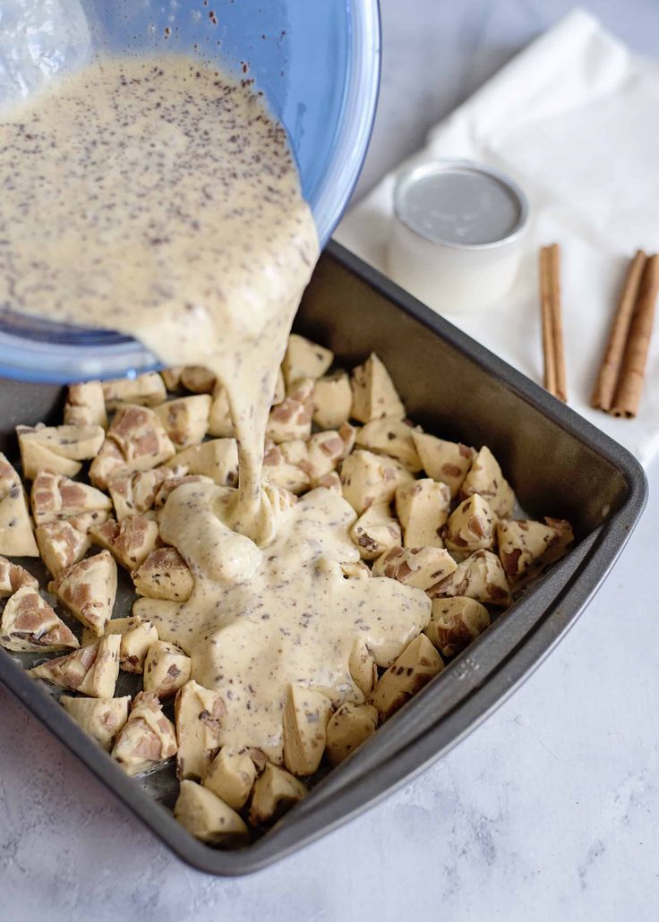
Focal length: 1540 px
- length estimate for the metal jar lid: 6.3 centimetres
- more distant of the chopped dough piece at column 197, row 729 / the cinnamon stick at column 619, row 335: the cinnamon stick
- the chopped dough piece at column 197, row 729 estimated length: 3.4 centimetres
